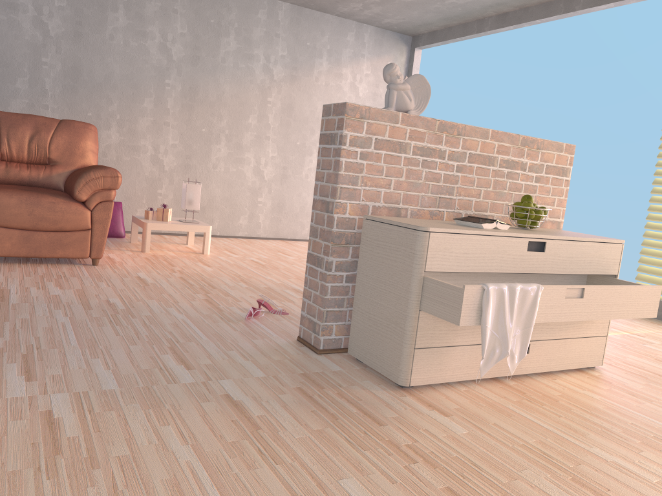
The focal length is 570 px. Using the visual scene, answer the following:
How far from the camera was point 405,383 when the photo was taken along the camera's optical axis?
2.11 metres

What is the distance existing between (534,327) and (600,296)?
0.97ft

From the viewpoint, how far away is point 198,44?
5.55m

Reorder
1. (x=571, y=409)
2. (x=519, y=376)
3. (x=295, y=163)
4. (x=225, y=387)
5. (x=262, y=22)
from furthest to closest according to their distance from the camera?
1. (x=295, y=163)
2. (x=262, y=22)
3. (x=519, y=376)
4. (x=571, y=409)
5. (x=225, y=387)

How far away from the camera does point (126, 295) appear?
309 centimetres

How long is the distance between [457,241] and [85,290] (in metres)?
2.05

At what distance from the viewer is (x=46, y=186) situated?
4.09m

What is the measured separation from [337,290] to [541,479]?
44.3 inches

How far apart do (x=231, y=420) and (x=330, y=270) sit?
0.86 m

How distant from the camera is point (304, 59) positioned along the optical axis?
20.0 feet

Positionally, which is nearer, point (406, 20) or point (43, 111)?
point (43, 111)

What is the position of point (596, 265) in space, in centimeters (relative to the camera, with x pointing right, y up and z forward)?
(117, -8, 253)

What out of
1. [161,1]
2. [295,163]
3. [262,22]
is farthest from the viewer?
[295,163]

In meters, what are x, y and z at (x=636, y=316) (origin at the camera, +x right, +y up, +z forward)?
(1.27, -0.29, 2.38)

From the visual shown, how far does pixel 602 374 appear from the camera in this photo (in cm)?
261

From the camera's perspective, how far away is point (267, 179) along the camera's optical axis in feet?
20.1

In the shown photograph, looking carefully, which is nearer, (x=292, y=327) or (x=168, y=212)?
(x=292, y=327)

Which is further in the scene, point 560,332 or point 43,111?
point 43,111

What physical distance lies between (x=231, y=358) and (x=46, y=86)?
3.88m

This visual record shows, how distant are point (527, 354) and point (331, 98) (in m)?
4.53

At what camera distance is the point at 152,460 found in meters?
1.44

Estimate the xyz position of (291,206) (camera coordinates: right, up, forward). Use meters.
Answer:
(-0.43, 0.46, 6.31)

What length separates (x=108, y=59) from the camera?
17.0 feet
